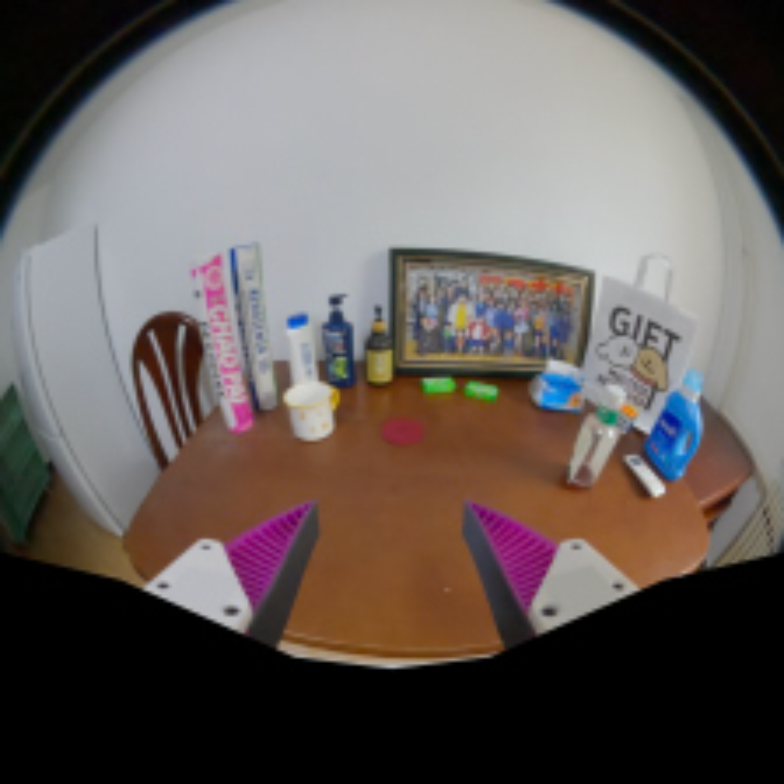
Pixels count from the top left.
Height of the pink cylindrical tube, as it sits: 35.4 cm
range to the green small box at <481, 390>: 74.4 cm
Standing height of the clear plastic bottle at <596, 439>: 16.0 cm
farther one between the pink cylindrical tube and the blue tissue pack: The blue tissue pack
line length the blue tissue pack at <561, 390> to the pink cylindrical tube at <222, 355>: 77.2 cm
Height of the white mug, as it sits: 9.1 cm
